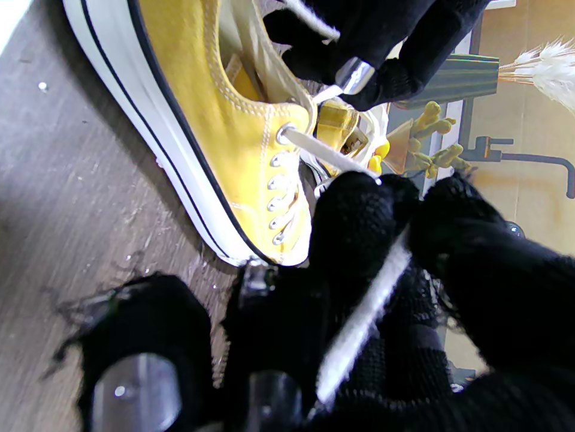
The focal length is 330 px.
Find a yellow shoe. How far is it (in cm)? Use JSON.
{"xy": [161, 45], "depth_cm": 12.8}
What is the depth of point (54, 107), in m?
0.117
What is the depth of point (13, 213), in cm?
10.9
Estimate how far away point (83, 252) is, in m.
0.137
